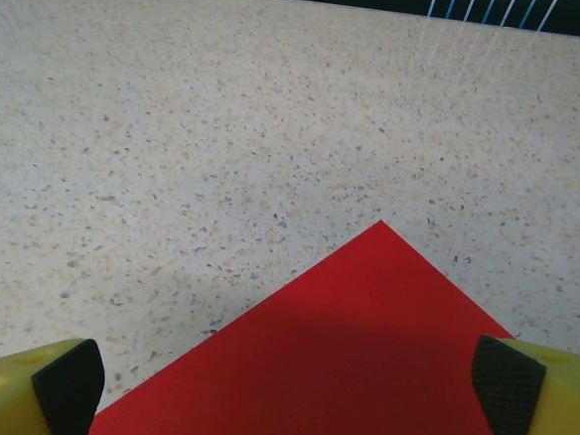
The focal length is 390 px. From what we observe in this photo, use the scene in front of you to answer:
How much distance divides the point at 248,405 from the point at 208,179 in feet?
0.426

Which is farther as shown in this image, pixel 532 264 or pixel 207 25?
pixel 207 25

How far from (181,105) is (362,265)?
173mm

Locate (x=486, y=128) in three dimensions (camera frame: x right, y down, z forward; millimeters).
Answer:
(140, -64, 279)

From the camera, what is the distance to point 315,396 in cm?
16.3

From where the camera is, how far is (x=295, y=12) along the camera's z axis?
1.225ft

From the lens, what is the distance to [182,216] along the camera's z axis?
8.54 inches

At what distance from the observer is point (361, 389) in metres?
0.166

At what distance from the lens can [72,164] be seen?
0.776ft

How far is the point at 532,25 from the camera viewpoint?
1.292 feet

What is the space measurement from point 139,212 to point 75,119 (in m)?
0.101

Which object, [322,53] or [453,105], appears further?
[322,53]

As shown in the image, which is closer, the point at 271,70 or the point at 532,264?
the point at 532,264

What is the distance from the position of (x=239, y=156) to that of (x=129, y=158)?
6.9cm

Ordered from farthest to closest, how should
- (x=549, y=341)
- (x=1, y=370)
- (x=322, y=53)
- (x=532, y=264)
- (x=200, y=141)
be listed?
1. (x=322, y=53)
2. (x=200, y=141)
3. (x=532, y=264)
4. (x=549, y=341)
5. (x=1, y=370)

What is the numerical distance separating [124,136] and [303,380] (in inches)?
7.51

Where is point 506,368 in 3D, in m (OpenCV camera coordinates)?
(0.045, 0.032, 0.081)

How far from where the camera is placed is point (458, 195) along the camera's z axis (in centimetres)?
23.8

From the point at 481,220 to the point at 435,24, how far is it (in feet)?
0.785

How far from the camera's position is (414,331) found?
7.23 inches

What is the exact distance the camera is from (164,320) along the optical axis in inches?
7.08

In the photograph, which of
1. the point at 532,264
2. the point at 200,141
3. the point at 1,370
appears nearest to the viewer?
the point at 1,370

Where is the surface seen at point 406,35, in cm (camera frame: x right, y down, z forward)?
(10.7, -16.8, 35.6)
